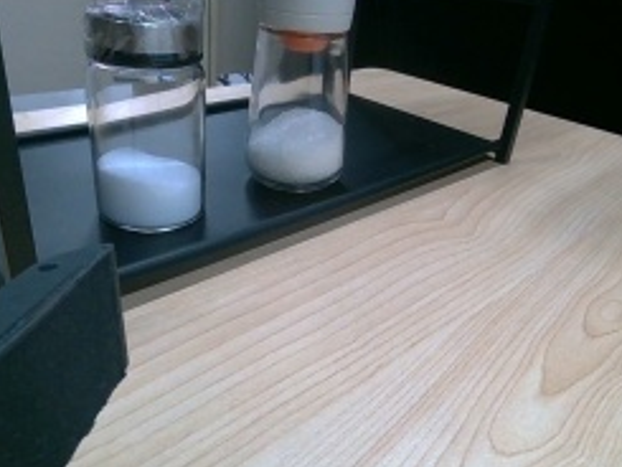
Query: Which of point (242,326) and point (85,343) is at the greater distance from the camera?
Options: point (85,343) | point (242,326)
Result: point (242,326)
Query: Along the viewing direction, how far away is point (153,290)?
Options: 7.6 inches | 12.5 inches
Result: 12.5 inches
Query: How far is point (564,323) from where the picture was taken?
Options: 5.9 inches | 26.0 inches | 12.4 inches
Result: 12.4 inches
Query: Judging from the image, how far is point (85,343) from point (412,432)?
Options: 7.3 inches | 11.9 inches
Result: 7.3 inches
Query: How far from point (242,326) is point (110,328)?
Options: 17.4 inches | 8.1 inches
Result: 8.1 inches
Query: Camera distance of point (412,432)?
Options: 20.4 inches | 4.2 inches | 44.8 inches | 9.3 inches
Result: 9.3 inches
